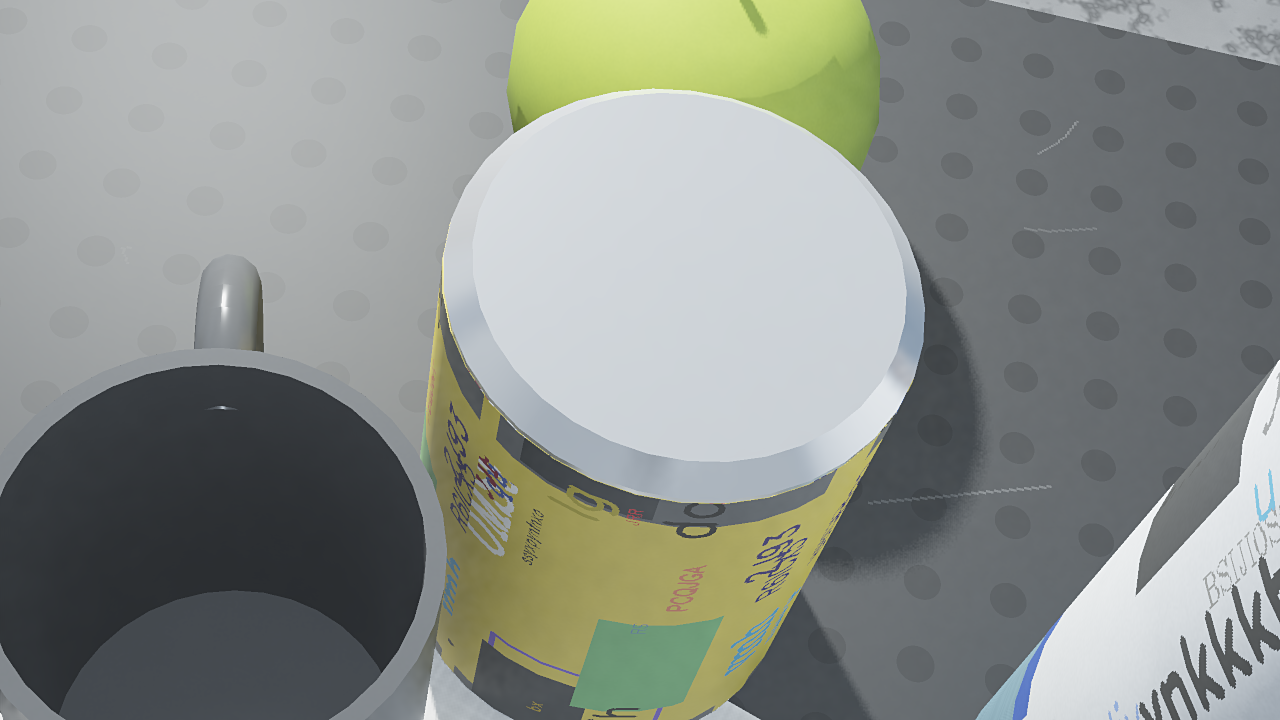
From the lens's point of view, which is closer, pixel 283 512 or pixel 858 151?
pixel 283 512

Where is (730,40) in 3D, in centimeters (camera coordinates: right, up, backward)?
(1.7, 6.1, -36.4)

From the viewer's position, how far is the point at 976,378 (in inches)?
16.43

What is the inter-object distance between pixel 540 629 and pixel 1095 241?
0.616ft

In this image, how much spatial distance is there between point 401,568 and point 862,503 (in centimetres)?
12.1

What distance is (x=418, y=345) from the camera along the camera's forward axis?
1.313ft

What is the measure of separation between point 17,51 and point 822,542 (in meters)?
0.222

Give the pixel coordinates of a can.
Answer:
[653, 397]

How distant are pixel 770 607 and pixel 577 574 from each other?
0.041m

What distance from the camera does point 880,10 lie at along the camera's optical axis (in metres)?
0.469

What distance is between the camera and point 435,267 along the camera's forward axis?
411mm

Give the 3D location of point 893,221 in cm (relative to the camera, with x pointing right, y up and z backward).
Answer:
(4.0, 2.2, -29.9)

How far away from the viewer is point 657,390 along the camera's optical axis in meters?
0.274

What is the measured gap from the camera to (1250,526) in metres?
0.245

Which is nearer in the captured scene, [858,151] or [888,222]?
[888,222]

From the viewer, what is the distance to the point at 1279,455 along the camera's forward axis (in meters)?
0.239

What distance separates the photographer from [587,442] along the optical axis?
270 mm

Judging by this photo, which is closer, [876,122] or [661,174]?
[661,174]
